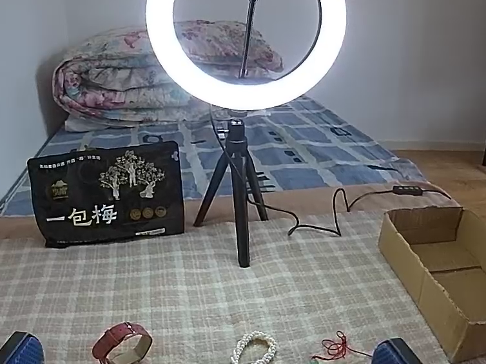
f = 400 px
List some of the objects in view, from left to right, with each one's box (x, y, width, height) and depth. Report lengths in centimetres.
- black snack bag: [28, 142, 156, 105], 59.4 cm
- floral folded quilt: [53, 20, 230, 106], 117.0 cm

